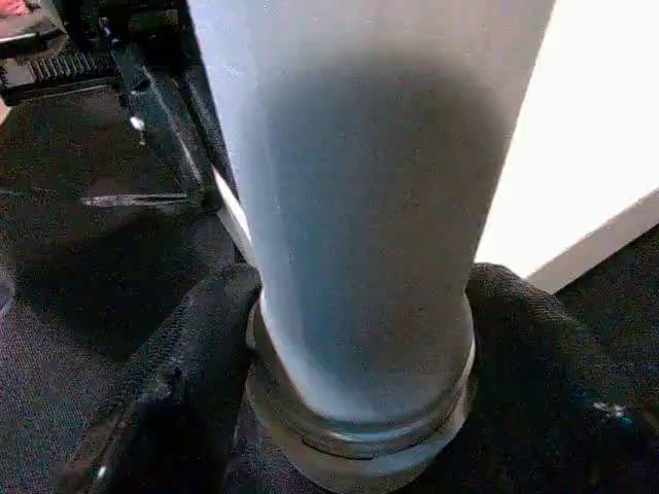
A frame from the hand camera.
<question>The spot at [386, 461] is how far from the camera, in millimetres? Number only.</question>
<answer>88</answer>
